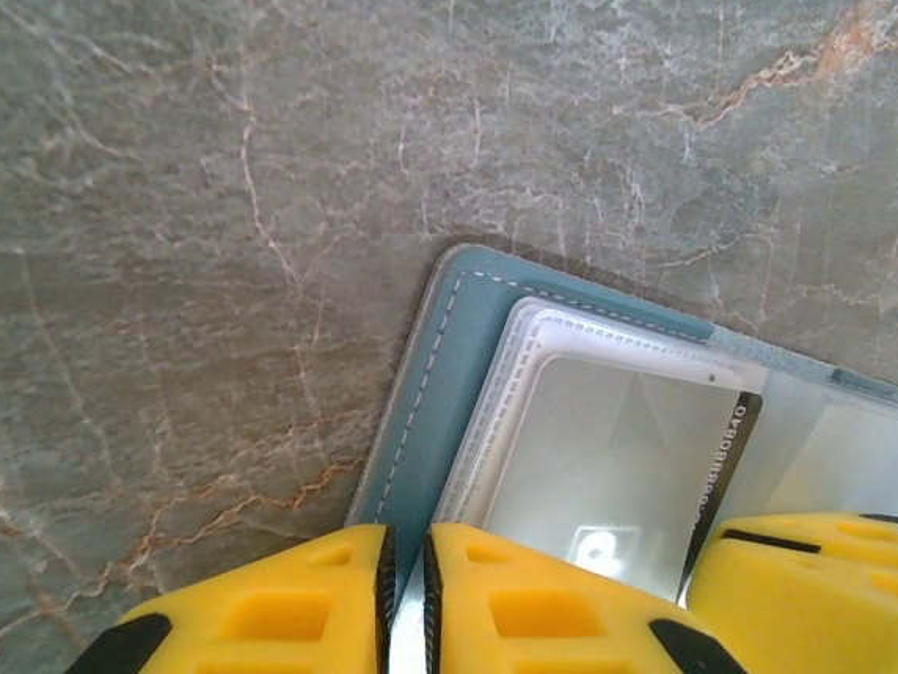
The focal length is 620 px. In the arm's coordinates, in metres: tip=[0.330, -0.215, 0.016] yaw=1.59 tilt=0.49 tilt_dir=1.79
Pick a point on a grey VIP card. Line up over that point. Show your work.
Grey VIP card: pixel (614, 448)
Spot straight below the gripper: (406, 551)
Offset right in the picture: about 0.036 m
Offset up in the picture: about 0.010 m
Picture right, in the arm's axes = (cos(yaw), sin(yaw)) = (cos(1.59), sin(1.59)) = (-0.019, 1.000)
Picture up, in the arm's axes = (-sin(yaw), cos(yaw)) = (-1.000, -0.019)
Move = offset right * picture right + offset up * picture up = 0.036 * (-0.019, 1.000) + 0.010 * (-1.000, -0.019) = (-0.011, 0.036) m
Goal = tip + move = (0.330, -0.215) + (-0.011, 0.036) = (0.319, -0.179) m
Distance to move = sqrt((-0.011)^2 + 0.036^2) = 0.038 m
Lined up already (within 0.02 m)? 0.038 >= 0.02, so no
